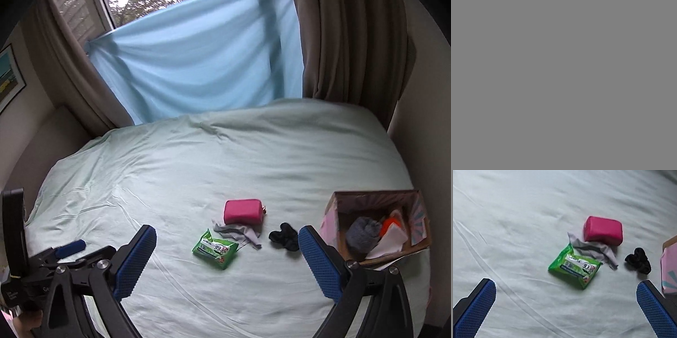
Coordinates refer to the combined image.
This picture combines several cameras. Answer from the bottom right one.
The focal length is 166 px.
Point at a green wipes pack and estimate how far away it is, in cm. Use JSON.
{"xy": [574, 266], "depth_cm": 34.7}
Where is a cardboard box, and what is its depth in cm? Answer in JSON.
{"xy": [673, 268], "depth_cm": 38.4}
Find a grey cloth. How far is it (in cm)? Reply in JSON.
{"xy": [594, 249], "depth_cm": 40.5}
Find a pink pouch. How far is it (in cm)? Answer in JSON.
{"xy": [603, 230], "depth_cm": 38.6}
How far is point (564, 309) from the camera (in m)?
0.338
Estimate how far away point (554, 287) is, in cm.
35.1
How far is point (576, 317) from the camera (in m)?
0.336
